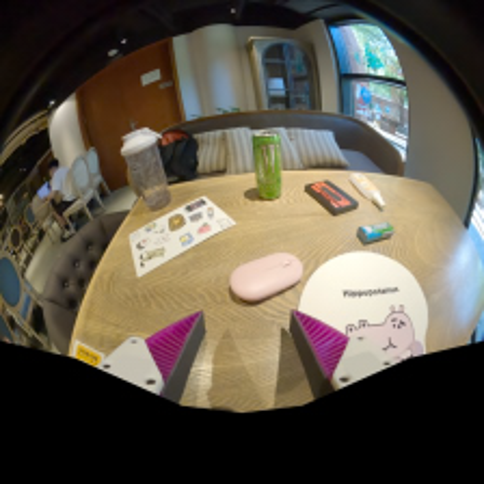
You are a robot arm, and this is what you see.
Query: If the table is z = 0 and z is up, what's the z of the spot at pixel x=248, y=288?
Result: Around 2.4cm
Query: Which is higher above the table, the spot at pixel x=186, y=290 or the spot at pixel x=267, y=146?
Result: The spot at pixel x=267, y=146
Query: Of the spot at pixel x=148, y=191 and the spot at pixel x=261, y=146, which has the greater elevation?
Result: The spot at pixel x=261, y=146
